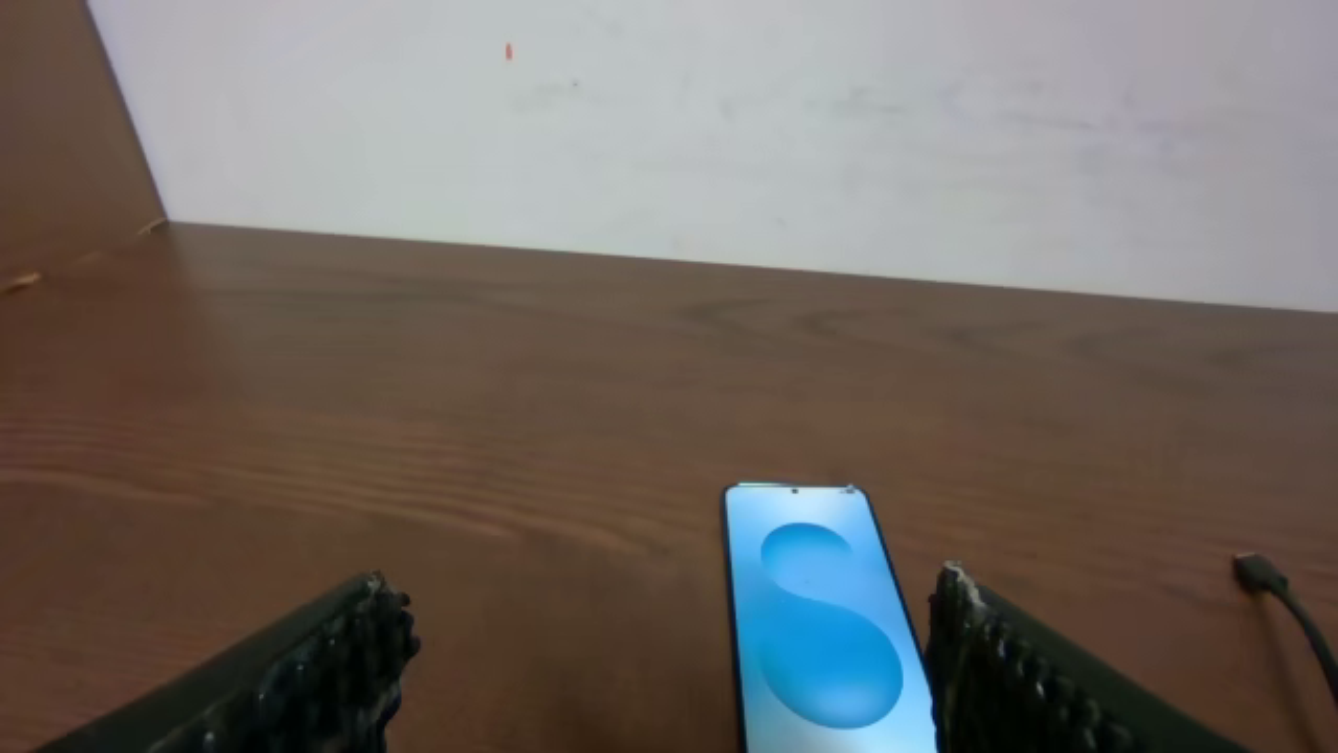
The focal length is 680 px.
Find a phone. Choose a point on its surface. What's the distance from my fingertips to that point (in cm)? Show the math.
Where the fingertips would meet: at (667, 618), depth ≈ 9.5 cm
Phone: at (828, 670), depth ≈ 26.2 cm
Forward = object depth − fingertip depth = 26.2 − 9.5 = 16.7 cm
Right of the fingertips ≈ 6.1 cm
Down from the fingertips ≈ 8.0 cm
Total distance = √(forward² + right² + down²) = √(16.7² + 6.1² + 8.0²) = 19.5 cm
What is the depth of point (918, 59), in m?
0.51
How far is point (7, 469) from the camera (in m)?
0.35
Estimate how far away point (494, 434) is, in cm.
39.1
